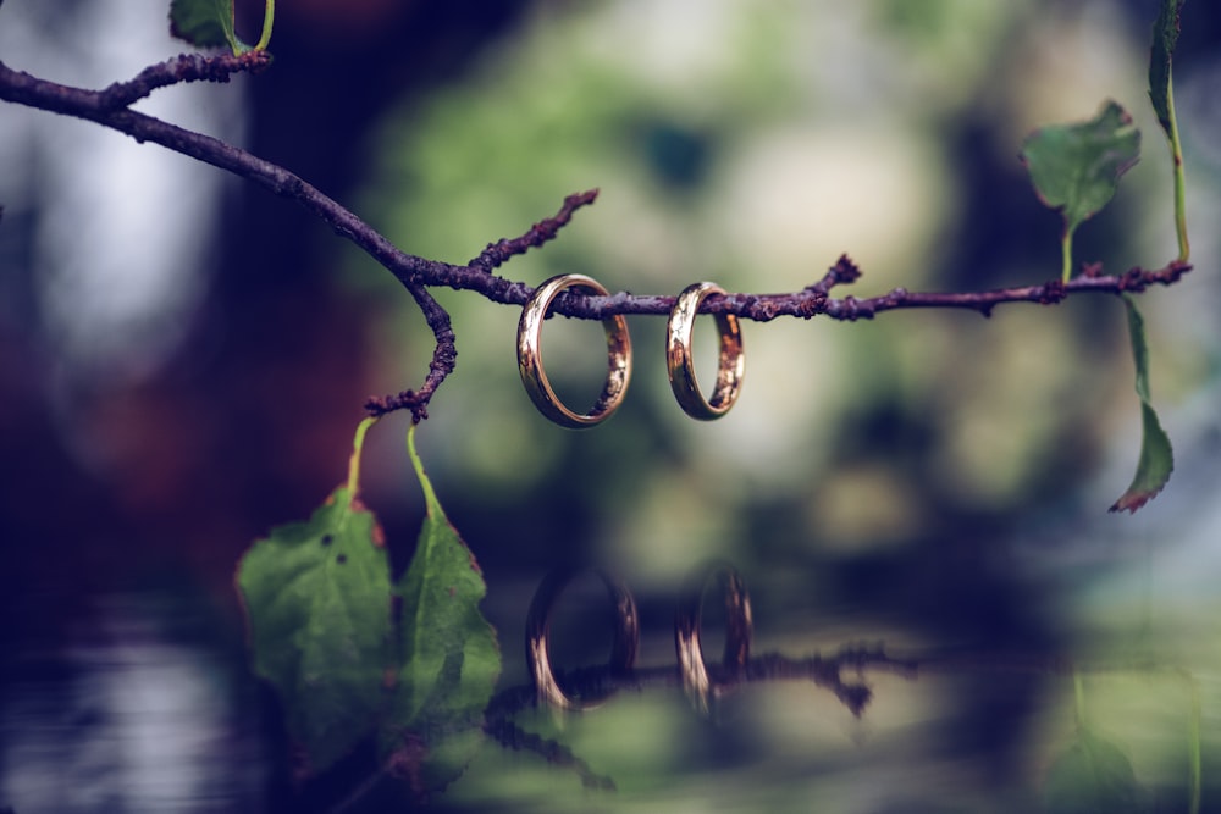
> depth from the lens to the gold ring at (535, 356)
Depth: 24.5 centimetres.
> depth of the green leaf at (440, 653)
Depth: 24.8 centimetres.
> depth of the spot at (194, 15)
Depth: 25.7 centimetres.
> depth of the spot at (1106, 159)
Depth: 26.5 centimetres.
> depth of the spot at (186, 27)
Depth: 25.8 centimetres.
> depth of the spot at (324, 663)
Depth: 24.1 centimetres.
